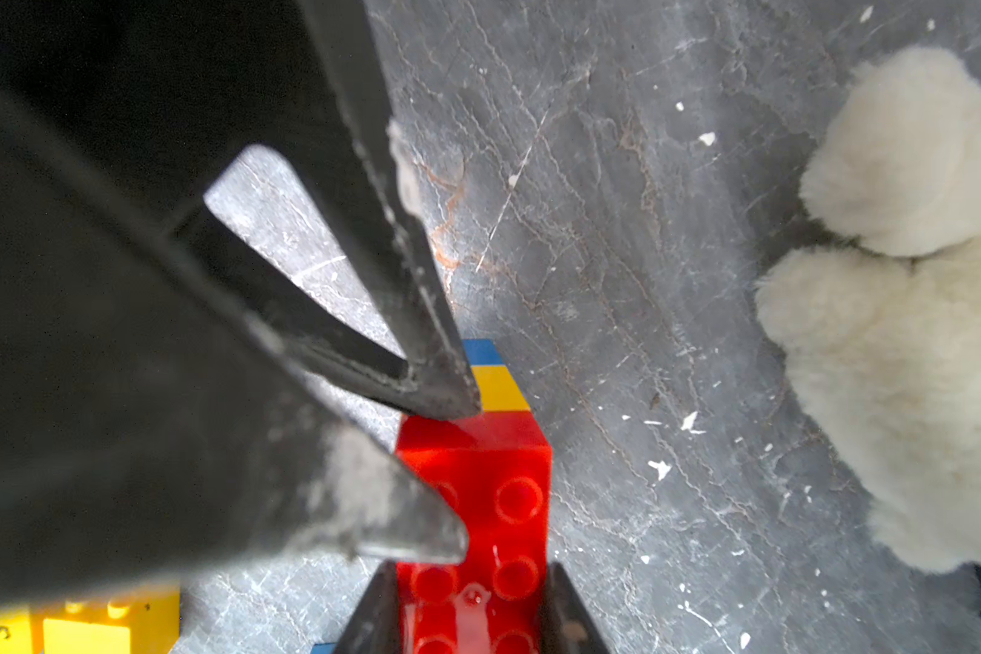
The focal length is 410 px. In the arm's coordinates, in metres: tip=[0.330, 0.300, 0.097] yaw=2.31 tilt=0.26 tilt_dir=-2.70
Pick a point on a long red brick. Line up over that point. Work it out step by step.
Long red brick: at (478, 488)
Going straight down, the gripper lands at: (479, 581)
Offset right in the image ≈ -0.002 m
Offset up in the image ≈ 0.029 m
Image right, in the arm's axes = (cos(yaw), sin(yaw)) = (cos(2.31), sin(2.31)) = (-0.674, 0.739)
Image up, in the arm's axes = (-sin(yaw), cos(yaw)) = (-0.739, -0.674)
Move = offset right × image right + offset up × image up = -0.002 × (-0.674, 0.739) + 0.029 × (-0.739, -0.674) = (-0.020, -0.021) m
New position = tip + move = (0.330, 0.300) + (-0.020, -0.021) = (0.310, 0.279) m
Distance to move = √((-0.020)² + (-0.021)²) = 0.029 m
Lined up before the move (within 0.02 m)? 0.029 ≥ 0.02, so no
